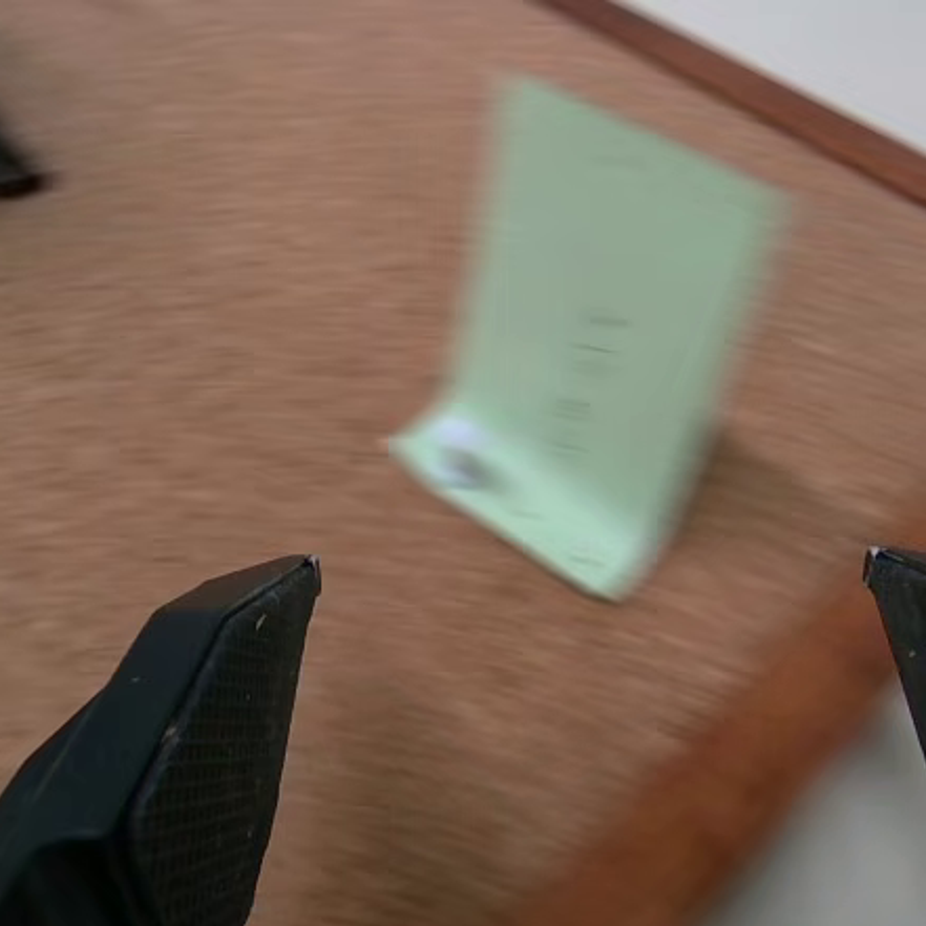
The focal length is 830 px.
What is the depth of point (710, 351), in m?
0.127
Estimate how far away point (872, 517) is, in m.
0.153
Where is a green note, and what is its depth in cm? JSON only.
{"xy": [567, 431], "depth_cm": 14.9}
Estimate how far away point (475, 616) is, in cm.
13.9
